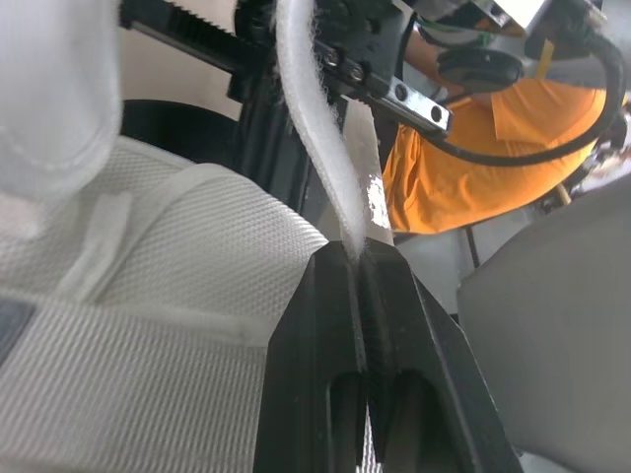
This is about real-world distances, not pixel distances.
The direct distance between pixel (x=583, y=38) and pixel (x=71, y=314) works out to 16 cm.
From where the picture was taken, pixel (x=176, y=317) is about 8 cm away.
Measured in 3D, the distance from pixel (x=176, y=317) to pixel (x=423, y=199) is 87 cm.
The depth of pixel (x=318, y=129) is 9 cm.
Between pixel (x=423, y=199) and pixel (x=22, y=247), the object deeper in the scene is pixel (x=423, y=199).
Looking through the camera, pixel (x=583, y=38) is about 12 cm away.
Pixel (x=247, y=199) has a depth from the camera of 10 cm.
